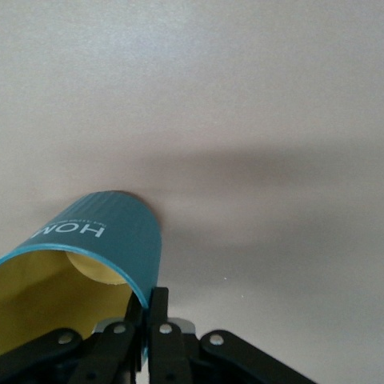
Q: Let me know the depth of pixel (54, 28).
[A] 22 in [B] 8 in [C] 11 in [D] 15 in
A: B
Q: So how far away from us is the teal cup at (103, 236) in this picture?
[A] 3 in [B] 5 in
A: B
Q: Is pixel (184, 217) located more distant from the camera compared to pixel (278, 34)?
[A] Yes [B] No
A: A
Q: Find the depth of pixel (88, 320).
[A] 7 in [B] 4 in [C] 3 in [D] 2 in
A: A
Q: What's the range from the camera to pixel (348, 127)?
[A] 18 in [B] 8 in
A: B
